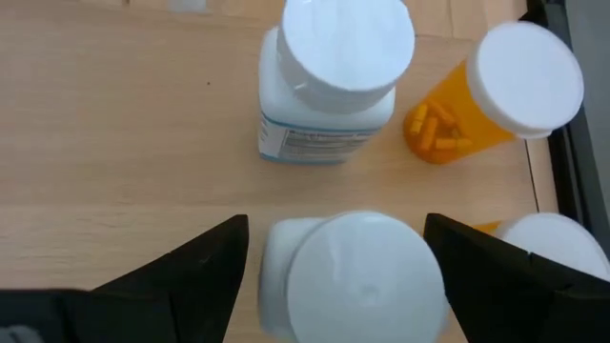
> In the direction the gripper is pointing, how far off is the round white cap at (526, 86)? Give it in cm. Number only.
1.8
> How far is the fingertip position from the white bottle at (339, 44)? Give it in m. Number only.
0.059
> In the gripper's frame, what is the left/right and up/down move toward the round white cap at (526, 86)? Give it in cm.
6.9 right, 4.6 up
